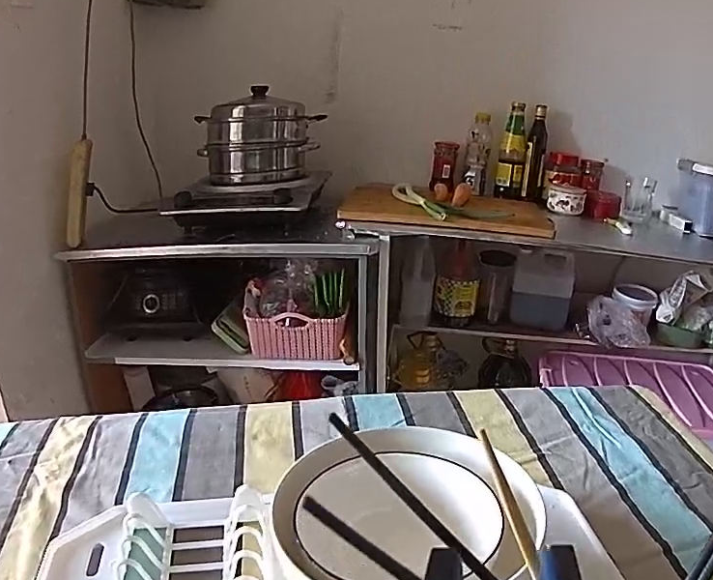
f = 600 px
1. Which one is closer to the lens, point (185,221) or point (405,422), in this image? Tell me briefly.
Point (405,422) is nearer.
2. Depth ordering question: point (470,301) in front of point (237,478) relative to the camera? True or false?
false
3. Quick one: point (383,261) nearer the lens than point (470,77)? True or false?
true
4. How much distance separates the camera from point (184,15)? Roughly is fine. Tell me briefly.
1.5 meters, roughly.
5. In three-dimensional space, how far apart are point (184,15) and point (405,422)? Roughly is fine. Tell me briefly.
approx 1.4 meters
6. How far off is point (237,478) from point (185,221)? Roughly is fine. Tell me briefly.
That's roughly 0.9 meters.
